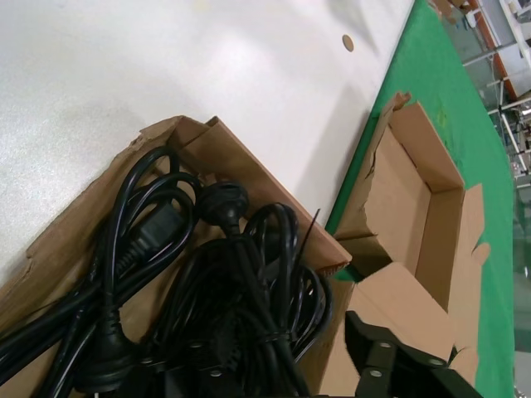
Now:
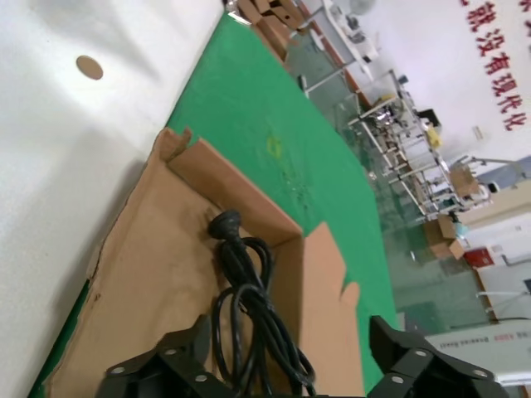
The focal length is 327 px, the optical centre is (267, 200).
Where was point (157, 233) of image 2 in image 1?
[377, 158]
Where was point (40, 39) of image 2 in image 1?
[328, 22]
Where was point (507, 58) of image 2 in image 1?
out of view
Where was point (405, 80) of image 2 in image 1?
out of view
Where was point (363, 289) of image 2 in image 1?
[490, 256]
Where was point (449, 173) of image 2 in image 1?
out of view
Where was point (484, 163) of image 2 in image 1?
out of view
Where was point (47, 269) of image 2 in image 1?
[333, 161]
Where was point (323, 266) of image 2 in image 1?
[471, 217]
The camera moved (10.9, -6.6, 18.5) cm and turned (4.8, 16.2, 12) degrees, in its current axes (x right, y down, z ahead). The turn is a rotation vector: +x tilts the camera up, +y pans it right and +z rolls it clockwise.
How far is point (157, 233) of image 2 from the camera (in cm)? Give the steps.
In image 1: (377, 158)
Lens distortion: small
Without the rotation = (377, 158) rotated by (-4.8, -16.2, -12) degrees = (273, 176)
Shift in x = 273 - 157 = 116 px
Pixels from centre = 273 - 267 = 6 px
Depth = (focal length * move right - pixels from centre * move ahead) / shift = (327 * 10.9 - 6 * 18.5) / 116 = (3564.3 - 111) / 116 = 3453.3 / 116 = 29.8 cm
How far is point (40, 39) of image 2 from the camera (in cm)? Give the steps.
In image 1: (328, 22)
Lens distortion: small
Without the rotation = (328, 22) rotated by (-4.8, -16.2, -12) degrees = (201, 57)
Shift in x = 201 - 40 = 161 px
Pixels from centre = 201 - 267 = -66 px
Depth = (focal length * move right - pixels from centre * move ahead) / shift = (327 * 10.9 - (-66) * 18.5) / 161 = (3564.3 - (-1221)) / 161 = 4785.3 / 161 = 29.7 cm
